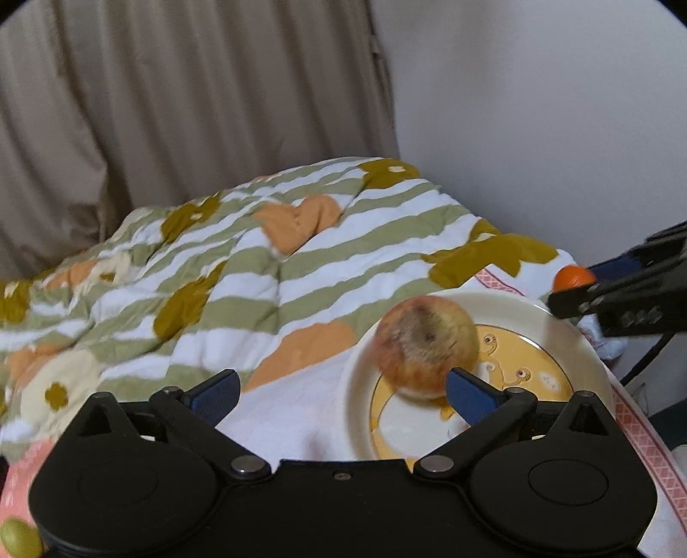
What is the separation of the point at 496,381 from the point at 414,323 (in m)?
0.089

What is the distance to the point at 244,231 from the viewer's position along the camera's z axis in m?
0.738

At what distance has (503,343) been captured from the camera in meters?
0.242

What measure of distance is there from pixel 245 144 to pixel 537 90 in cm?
100.9

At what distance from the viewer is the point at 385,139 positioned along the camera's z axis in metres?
1.170

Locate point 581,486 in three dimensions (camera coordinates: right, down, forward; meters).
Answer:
(0.048, 0.038, 0.043)

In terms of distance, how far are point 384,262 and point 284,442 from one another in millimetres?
456

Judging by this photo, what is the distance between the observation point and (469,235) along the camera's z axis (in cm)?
61.9

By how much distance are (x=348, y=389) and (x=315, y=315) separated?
0.355 metres

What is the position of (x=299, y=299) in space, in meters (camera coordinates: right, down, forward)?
(-0.084, 0.000, 0.613)

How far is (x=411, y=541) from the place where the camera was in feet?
0.135

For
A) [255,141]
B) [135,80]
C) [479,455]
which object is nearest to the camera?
[479,455]

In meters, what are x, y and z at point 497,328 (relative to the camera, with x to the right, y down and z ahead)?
(0.132, 0.025, 0.252)

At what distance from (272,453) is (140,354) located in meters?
0.493

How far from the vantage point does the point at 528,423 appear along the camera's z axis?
8.6 cm

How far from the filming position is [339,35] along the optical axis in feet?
3.008

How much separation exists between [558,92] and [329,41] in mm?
881

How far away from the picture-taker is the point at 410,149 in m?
1.103

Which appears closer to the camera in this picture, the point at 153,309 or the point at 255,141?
the point at 153,309

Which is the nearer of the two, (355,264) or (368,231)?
(355,264)

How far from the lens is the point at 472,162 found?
0.836 m

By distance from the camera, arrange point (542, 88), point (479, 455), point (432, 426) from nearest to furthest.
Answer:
point (479, 455) → point (432, 426) → point (542, 88)
